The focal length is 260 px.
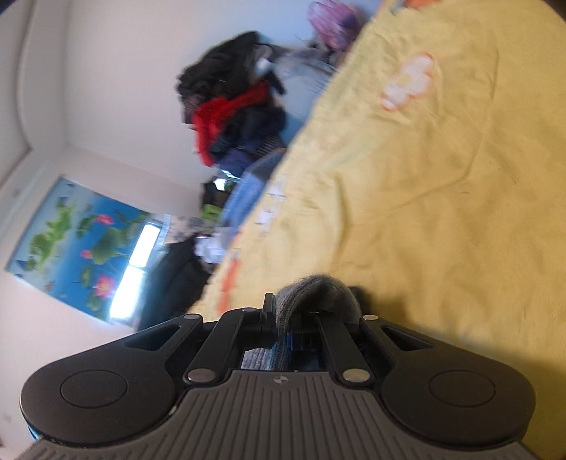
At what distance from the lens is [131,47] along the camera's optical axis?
1.570 metres

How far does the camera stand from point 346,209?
208mm

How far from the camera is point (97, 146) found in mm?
2465

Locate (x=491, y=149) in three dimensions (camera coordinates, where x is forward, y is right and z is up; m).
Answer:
(0.090, 0.101, 0.042)

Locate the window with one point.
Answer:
(81, 237)

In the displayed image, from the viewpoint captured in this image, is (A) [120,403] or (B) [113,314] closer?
(A) [120,403]

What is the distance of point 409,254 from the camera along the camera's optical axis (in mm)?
128

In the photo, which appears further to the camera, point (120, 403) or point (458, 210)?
point (458, 210)

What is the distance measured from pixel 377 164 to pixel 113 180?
3.121m

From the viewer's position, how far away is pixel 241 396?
47 millimetres

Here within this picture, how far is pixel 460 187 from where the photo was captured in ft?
0.349

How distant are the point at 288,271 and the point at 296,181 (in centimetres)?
13.2

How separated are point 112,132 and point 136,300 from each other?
72.03 inches

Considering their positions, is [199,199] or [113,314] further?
[199,199]

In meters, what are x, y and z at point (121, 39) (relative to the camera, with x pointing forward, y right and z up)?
(1.482, -1.382, 1.721)

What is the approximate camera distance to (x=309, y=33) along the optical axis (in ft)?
4.926

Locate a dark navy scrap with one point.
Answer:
[362,295]

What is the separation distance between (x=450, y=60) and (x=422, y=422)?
0.668ft

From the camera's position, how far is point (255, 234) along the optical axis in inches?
17.77
